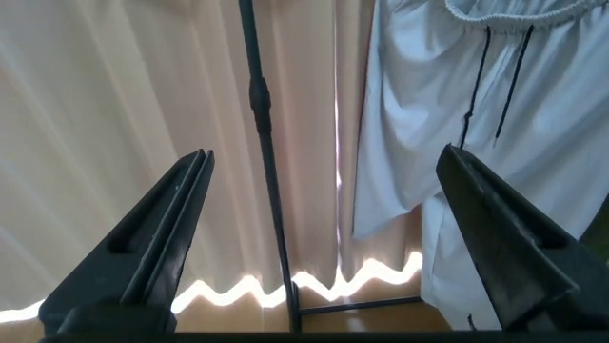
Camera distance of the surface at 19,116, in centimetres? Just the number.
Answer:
63.2
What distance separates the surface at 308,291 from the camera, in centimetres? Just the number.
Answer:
109.9
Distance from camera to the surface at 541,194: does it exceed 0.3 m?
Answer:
Yes
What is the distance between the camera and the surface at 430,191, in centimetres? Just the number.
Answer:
65.6
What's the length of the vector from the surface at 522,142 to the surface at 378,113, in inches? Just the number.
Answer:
12.3
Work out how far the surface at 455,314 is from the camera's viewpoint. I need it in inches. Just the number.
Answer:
28.6
